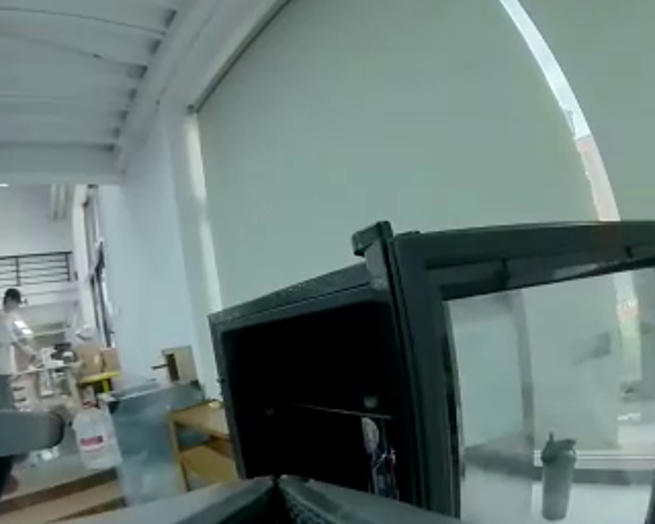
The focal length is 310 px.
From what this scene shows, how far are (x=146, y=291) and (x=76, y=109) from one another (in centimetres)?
169.5

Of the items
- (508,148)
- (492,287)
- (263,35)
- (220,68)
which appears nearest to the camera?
(492,287)

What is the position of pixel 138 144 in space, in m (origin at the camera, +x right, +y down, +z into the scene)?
(-1.606, -1.092, 2.379)

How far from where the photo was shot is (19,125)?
5.995 ft

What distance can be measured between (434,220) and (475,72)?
0.514 m

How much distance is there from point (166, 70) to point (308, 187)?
1477 mm

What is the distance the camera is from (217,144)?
75.51 inches

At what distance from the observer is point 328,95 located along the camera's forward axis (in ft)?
4.390

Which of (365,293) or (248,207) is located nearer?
(365,293)

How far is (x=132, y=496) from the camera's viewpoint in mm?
1139

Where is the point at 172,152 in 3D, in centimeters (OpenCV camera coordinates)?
(-102.5, -78.1, 193.7)

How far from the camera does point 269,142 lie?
5.210ft

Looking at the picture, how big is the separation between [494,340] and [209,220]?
199.7cm

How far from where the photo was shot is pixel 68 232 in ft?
15.680

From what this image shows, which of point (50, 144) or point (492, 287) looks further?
point (50, 144)

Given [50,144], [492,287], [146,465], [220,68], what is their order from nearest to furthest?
1. [492,287]
2. [146,465]
3. [220,68]
4. [50,144]

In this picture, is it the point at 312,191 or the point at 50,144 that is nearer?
the point at 312,191

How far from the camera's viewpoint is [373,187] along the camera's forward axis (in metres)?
1.202

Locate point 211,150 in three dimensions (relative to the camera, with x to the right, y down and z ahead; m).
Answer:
(-0.751, -0.769, 1.968)

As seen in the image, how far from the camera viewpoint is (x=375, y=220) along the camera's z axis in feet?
3.931

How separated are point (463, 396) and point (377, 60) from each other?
4.373 feet

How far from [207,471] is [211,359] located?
67.9 centimetres

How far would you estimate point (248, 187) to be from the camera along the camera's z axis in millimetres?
1697
